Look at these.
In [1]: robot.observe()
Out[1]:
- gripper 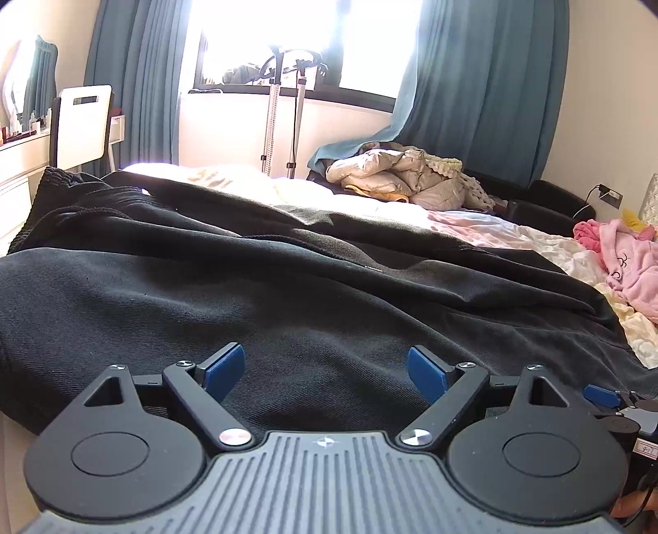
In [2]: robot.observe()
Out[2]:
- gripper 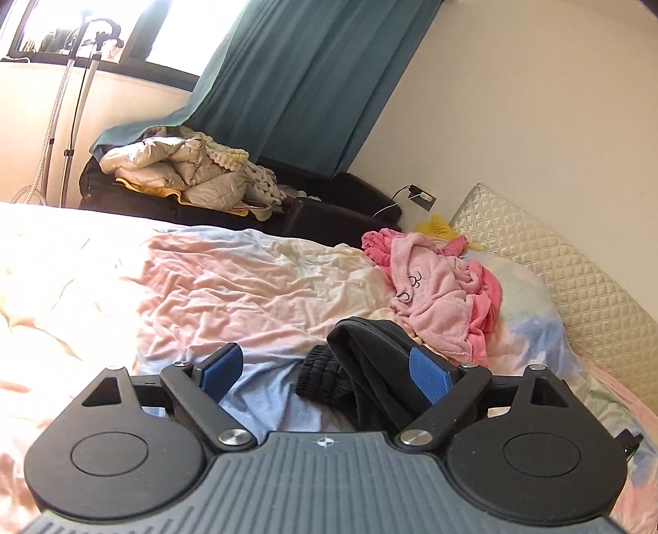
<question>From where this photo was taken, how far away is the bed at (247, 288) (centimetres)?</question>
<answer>52.6 cm</answer>
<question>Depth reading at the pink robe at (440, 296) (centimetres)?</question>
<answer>80.5 cm</answer>
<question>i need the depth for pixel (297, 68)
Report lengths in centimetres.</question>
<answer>141.9 cm</answer>
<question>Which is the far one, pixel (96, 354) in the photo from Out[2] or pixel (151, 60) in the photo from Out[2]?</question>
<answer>pixel (151, 60) in the photo from Out[2]</answer>
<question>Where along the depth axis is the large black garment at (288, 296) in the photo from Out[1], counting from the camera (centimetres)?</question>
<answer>27.4 cm</answer>
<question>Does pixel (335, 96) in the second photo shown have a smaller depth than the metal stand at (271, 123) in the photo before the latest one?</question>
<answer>nope</answer>
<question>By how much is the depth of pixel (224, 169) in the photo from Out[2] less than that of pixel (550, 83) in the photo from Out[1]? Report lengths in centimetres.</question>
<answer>22.4 cm</answer>
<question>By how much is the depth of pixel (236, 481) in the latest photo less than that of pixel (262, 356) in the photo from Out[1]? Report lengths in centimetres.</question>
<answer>16.7 cm</answer>
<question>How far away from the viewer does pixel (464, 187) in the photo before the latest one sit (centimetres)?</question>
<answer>136.3 cm</answer>
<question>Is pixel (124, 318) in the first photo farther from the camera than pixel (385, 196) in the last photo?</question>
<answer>nope</answer>
